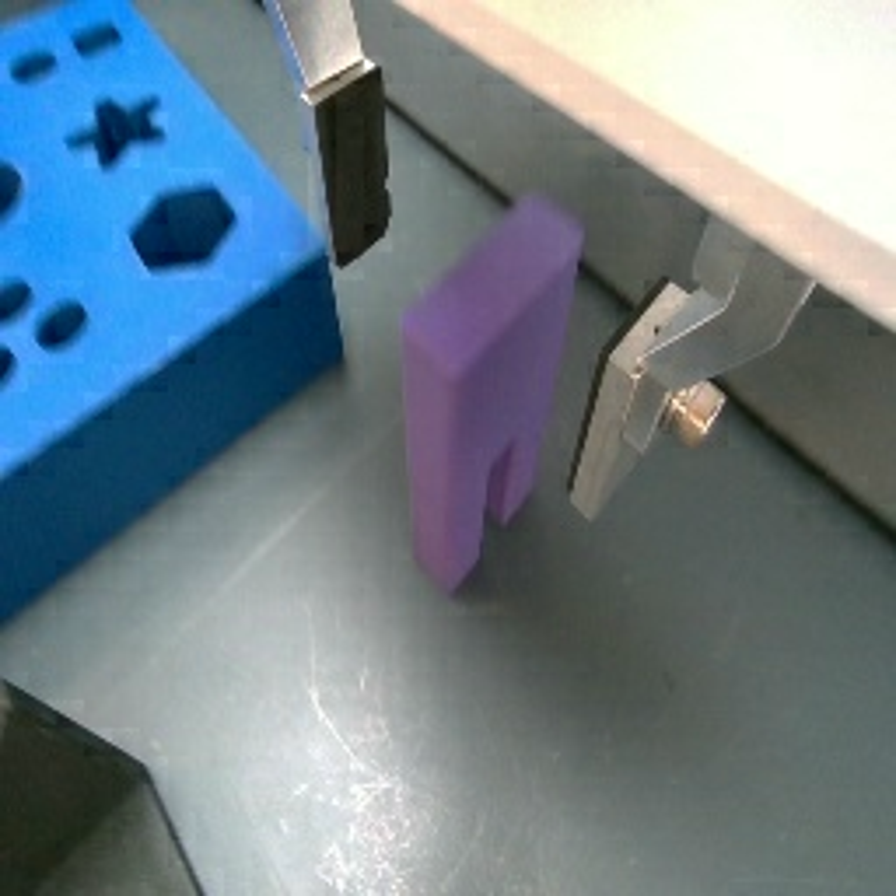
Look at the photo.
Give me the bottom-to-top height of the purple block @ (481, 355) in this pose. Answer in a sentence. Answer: The purple block @ (481, 355) stands 10.0 cm high.
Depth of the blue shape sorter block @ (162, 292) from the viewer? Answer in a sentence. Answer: The camera's distance to the blue shape sorter block @ (162, 292) comes out to 20.9 cm.
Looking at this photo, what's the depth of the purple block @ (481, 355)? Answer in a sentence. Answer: The purple block @ (481, 355) lies at roughly 13.1 cm from the camera.
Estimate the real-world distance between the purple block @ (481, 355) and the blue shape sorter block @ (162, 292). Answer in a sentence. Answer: The actual distance between the purple block @ (481, 355) and the blue shape sorter block @ (162, 292) is close to 14.2 cm.
